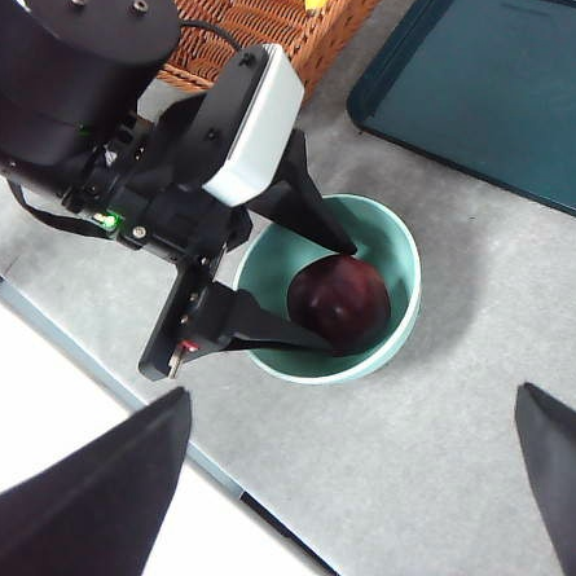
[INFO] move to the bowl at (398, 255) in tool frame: 2.8 cm to the right; 5.7 cm down; 24.3 cm forward
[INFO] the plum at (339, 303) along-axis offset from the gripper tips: 19.7 cm
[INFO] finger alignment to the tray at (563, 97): 14.3 cm to the right; 3.3 cm up
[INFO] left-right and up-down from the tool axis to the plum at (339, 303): 0.8 cm to the left; 6.9 cm down
